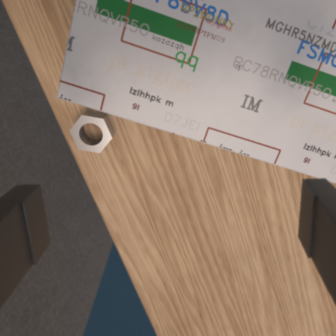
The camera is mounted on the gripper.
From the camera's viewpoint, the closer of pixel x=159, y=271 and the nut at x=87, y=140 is the nut at x=87, y=140.
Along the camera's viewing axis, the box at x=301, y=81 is 7.8 inches out.
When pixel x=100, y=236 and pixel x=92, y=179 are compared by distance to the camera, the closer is pixel x=92, y=179.
